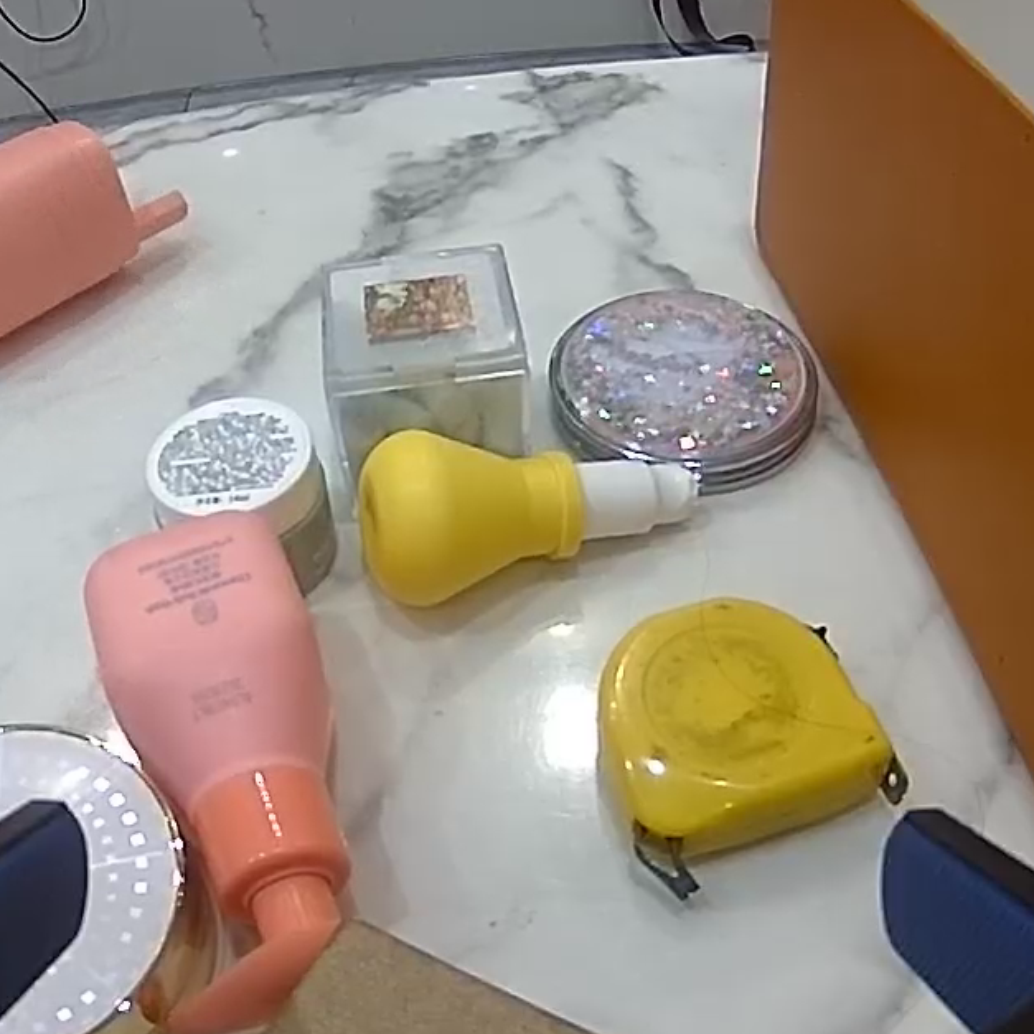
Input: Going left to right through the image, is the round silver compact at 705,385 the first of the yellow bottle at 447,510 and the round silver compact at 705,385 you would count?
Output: No
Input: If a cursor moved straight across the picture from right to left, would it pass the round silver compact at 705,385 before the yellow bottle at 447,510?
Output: Yes
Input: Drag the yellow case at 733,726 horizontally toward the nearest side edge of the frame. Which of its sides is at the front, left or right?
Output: Right
